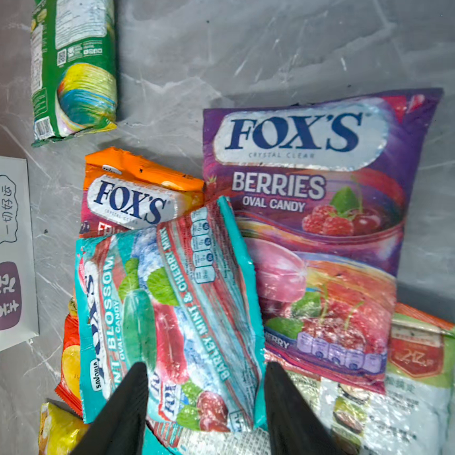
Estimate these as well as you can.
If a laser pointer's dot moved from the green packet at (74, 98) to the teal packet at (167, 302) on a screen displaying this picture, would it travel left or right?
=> right
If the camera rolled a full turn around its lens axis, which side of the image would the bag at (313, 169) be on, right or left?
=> right
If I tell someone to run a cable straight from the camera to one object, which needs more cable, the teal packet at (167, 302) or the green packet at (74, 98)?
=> the green packet
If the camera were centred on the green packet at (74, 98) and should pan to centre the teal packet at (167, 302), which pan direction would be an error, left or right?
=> left
